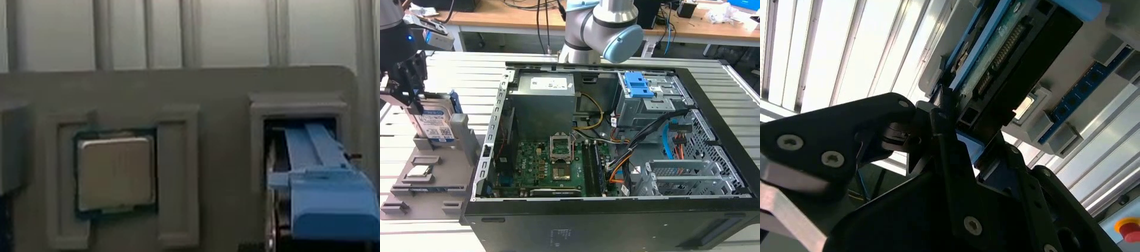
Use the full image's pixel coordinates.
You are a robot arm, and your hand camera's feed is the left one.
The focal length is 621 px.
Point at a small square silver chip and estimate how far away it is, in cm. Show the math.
Position in the image: (117, 173)
Opposite edges: (77, 171), (155, 171)
Size in the image = 155 − 77 = 78 px
Real size ≈ 3.2 cm
Distance = focal length × real size ÷ size in the image = 621 × 3.2 ÷ 78 = 25.5 cm
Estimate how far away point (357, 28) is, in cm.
28.6
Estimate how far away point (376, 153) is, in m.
0.284
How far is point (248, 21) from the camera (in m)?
0.285
